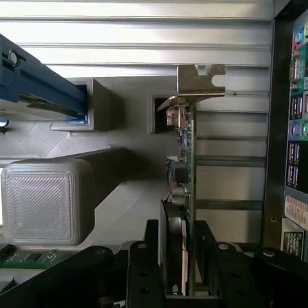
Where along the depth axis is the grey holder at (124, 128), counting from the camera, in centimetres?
22.2 centimetres.
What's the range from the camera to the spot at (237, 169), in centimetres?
22.7 centimetres.
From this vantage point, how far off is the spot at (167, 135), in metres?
0.221 metres.
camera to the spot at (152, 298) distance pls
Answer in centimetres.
7.1 centimetres.
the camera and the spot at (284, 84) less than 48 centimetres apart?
Yes.
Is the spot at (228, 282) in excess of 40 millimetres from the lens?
Yes.
